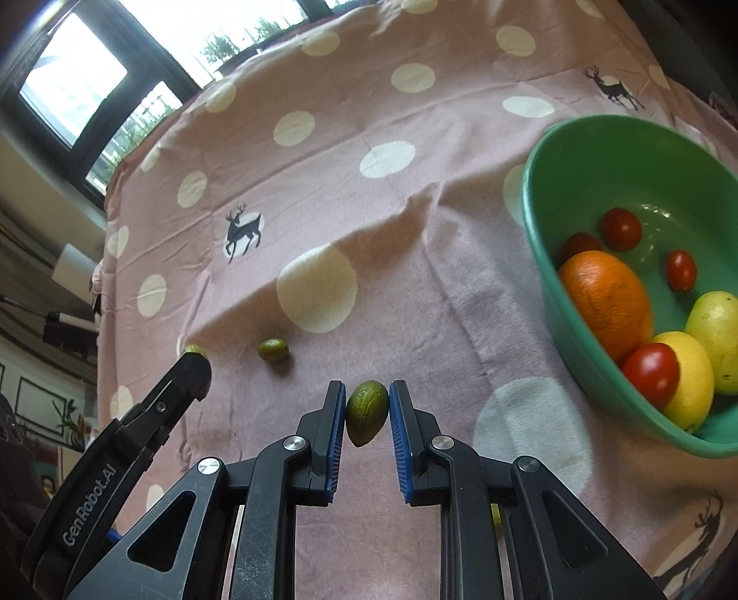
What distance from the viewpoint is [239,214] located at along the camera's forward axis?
1.125 ft

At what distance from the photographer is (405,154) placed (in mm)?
272

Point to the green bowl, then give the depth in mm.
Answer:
(576,153), 118 mm

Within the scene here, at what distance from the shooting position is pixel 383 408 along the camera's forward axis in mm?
106

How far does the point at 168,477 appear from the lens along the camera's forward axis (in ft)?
0.72

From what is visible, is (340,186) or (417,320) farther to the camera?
(340,186)

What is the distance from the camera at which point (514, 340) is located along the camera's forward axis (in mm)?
124

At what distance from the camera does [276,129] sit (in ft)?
1.16

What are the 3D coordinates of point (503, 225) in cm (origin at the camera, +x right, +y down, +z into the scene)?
(9.5, -6.2, 17.5)

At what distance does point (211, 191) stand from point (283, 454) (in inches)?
17.41

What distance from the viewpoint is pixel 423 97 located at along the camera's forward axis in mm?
306

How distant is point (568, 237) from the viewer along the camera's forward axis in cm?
13.8

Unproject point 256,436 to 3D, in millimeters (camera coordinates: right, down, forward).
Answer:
(-87, 95, 199)

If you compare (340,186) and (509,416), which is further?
(340,186)

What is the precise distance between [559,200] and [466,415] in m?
0.13

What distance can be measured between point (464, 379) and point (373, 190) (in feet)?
0.67

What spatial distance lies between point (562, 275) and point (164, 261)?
489 mm

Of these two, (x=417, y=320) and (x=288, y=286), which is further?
(x=288, y=286)
